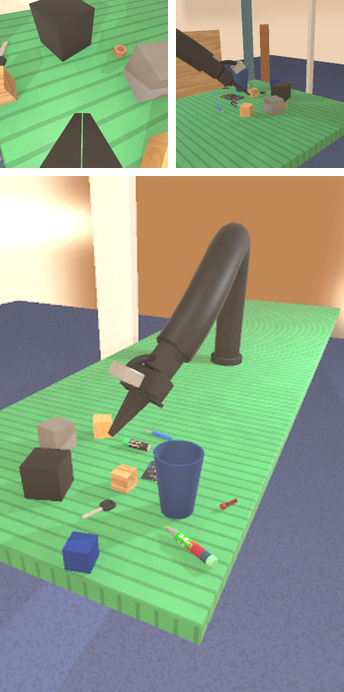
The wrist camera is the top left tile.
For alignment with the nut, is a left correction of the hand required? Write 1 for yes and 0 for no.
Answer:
0
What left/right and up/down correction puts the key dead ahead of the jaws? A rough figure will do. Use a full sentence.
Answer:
The sideways and vertical offset from the gripper's axis to the key is 11 centimetres to the left and 4 centimetres up.
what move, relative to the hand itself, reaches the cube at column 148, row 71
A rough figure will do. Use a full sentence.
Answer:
I can touch the cube at column 148, row 71 with my fingertips by moving 6 centimetres to the right, 3 centimetres up and 3 centimetres forward.
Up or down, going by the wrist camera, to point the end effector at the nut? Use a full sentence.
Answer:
In the gripper's camera frame, the direction toward the nut is up.
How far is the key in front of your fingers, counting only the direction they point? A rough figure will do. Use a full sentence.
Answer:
Counting only the direction the gripper points, the key is ahead of the jaw tips by 9 centimetres.
